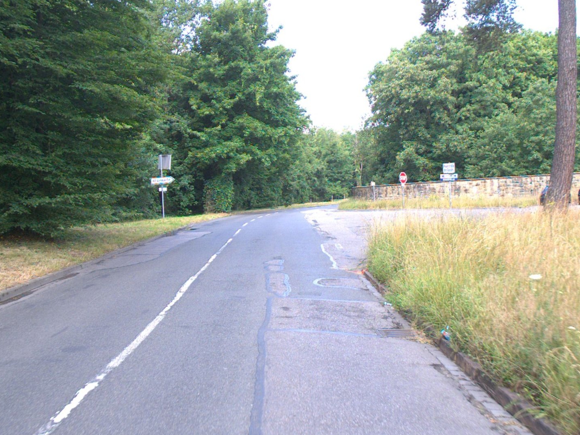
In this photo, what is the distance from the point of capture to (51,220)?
19.0 metres

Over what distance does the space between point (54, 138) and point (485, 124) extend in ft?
182

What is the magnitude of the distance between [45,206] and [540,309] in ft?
60.1

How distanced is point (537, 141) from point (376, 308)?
60.8 m

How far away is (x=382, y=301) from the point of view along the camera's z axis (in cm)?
1001

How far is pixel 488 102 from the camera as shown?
78738mm

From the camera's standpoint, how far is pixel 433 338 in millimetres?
7576

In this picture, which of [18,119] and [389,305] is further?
[18,119]

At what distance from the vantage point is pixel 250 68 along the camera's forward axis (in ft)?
178

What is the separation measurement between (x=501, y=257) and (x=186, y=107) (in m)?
53.5

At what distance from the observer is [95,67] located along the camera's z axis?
18.4 metres

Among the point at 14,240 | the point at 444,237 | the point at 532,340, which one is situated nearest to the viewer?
the point at 532,340

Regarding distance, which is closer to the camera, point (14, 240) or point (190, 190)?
point (14, 240)

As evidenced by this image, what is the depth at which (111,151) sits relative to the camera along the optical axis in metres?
20.8

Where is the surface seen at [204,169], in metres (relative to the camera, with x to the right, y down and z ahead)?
(-8.00, -4.27, 61.46)

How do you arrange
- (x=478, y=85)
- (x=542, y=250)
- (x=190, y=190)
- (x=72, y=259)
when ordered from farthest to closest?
(x=478, y=85) → (x=190, y=190) → (x=72, y=259) → (x=542, y=250)

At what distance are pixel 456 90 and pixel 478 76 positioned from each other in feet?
13.1

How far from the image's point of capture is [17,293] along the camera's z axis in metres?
12.3

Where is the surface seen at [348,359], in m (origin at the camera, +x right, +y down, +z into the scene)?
(0.56, 1.29, 6.32)

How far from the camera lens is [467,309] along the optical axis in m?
6.72

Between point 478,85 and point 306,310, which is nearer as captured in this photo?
point 306,310

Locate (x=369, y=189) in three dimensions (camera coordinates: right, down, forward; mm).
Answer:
(8152, -2708, 67691)

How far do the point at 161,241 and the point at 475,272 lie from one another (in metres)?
17.0
